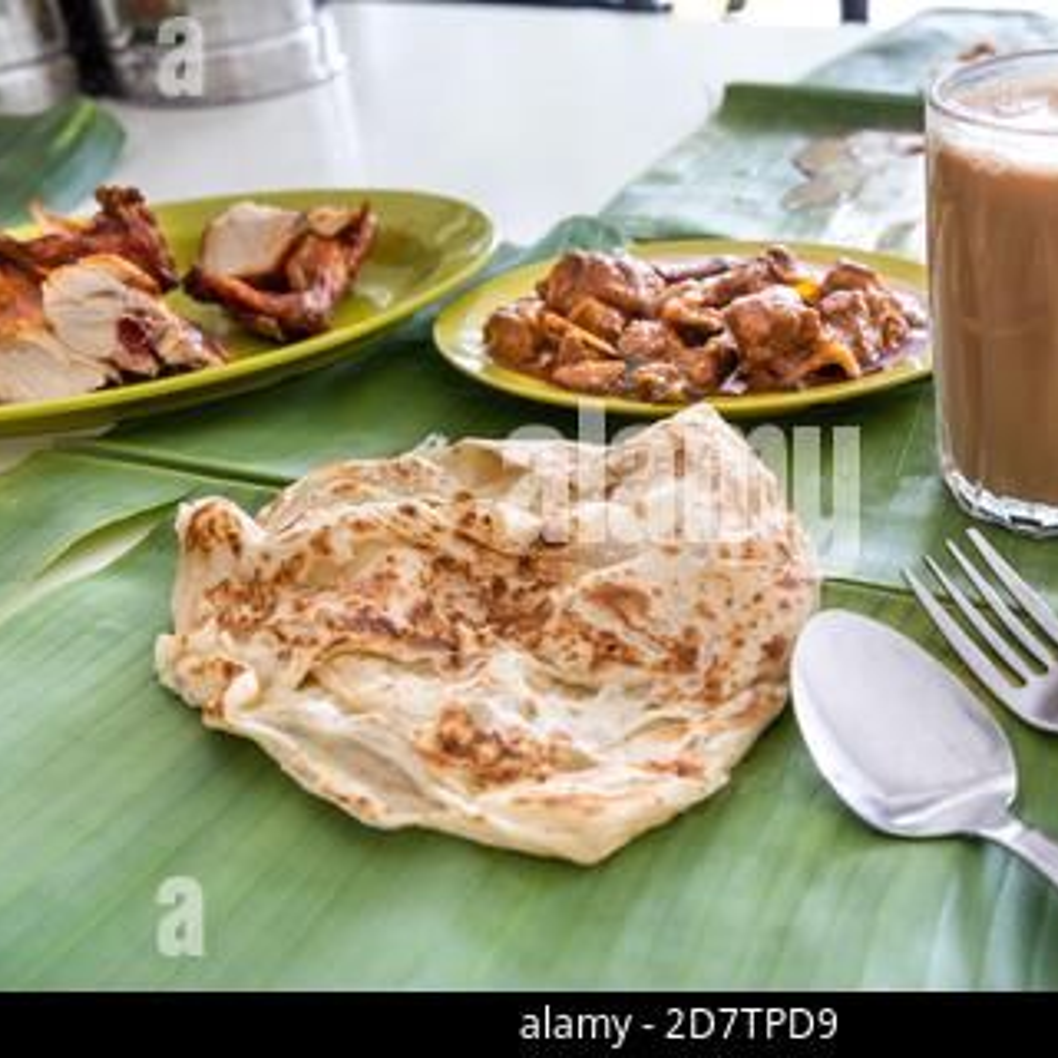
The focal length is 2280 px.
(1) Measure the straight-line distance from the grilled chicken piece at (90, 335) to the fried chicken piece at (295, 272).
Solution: Approx. 0.089 m.
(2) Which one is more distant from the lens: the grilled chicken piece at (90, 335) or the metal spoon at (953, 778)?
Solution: The grilled chicken piece.
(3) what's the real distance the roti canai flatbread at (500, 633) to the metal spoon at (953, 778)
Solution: Approx. 0.127 m.
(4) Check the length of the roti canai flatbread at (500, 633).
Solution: Approx. 0.169 m.
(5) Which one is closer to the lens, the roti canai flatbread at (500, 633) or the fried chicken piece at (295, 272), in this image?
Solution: The roti canai flatbread.
